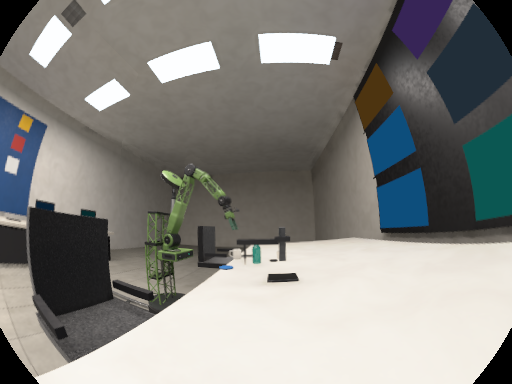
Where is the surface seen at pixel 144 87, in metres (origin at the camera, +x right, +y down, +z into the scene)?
(-2.493, -2.337, 2.848)

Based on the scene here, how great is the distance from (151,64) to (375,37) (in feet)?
13.450

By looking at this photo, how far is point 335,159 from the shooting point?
5.264 m

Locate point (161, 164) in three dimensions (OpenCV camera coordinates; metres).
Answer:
(-4.601, -1.339, 7.574)

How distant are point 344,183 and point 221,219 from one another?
21.207 ft

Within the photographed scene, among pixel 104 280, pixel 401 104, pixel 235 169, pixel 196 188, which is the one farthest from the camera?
pixel 196 188

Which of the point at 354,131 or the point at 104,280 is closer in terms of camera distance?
the point at 104,280

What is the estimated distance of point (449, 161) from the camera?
102.6cm

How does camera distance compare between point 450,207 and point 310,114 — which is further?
point 310,114

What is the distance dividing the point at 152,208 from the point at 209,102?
242.45 inches

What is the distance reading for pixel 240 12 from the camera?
1579mm

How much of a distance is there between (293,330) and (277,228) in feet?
27.931

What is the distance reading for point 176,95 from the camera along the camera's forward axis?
3344 millimetres

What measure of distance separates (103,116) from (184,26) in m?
3.734

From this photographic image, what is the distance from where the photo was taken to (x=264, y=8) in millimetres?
1515

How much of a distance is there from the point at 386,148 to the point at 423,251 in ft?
7.112

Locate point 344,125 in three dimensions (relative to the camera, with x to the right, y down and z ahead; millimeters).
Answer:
(2484, -1867, 4221)

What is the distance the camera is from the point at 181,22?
5.238ft

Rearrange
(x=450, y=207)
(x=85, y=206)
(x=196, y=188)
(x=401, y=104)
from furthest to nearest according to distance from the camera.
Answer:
1. (x=196, y=188)
2. (x=85, y=206)
3. (x=401, y=104)
4. (x=450, y=207)

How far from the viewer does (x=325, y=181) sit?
257.81 inches

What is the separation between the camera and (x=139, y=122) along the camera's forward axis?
409.5 cm

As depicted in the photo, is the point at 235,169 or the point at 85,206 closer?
the point at 85,206

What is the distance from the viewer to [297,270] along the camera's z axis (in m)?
0.995
